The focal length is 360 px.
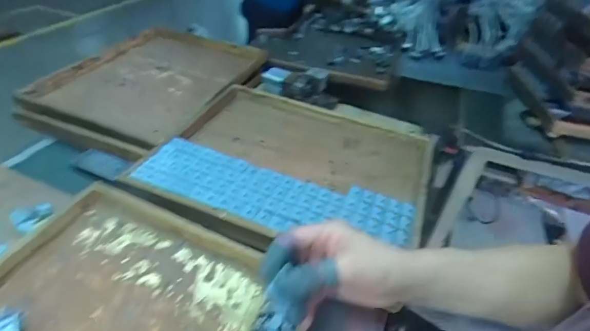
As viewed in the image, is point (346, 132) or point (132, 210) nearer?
point (132, 210)

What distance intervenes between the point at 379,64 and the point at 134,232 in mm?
837

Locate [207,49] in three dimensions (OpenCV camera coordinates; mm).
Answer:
(-263, -348, 1064)

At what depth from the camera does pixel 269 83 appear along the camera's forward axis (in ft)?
3.152

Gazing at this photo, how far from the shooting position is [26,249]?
477 millimetres

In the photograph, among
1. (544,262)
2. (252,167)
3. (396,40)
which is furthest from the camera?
(396,40)

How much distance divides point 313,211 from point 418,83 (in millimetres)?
644

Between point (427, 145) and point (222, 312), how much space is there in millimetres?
519

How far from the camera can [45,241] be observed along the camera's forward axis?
0.490 meters

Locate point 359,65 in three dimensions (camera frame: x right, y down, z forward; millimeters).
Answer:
(190, -294, 1049)

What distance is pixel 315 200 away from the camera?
0.604 meters

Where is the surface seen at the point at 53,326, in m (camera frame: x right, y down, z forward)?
(-0.288, 0.192, 0.425)

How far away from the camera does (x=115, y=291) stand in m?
0.478

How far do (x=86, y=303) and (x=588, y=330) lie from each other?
51.5cm

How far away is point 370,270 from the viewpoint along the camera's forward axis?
30.7 cm

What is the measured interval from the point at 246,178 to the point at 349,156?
0.803 ft

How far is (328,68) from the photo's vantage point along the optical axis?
3.556 ft

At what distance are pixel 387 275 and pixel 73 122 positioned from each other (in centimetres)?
71.9

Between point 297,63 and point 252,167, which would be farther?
point 297,63

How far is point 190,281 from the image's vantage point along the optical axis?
1.671 feet

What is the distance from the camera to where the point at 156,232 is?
0.555 metres

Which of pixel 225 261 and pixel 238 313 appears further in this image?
pixel 225 261

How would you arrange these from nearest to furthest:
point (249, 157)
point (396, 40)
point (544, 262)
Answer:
point (544, 262)
point (249, 157)
point (396, 40)
